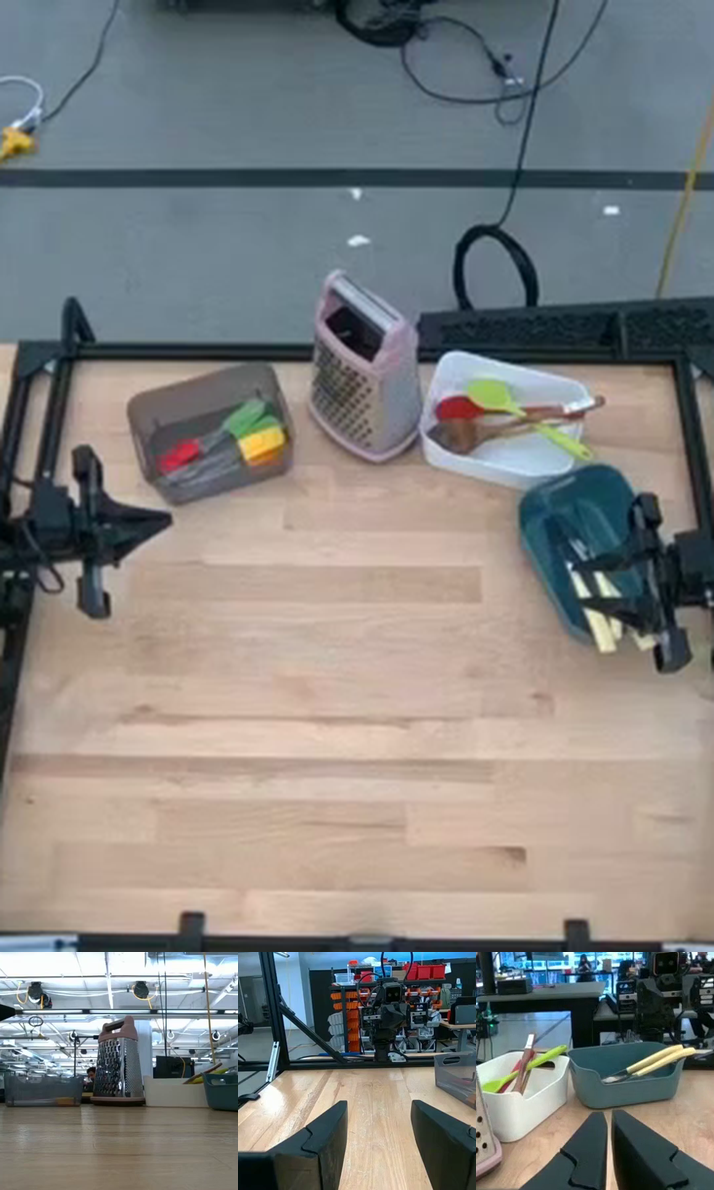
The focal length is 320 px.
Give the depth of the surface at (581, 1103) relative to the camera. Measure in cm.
58.1 centimetres
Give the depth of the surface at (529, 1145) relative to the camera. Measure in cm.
45.0 centimetres
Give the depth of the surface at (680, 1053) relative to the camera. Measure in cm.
56.5 centimetres
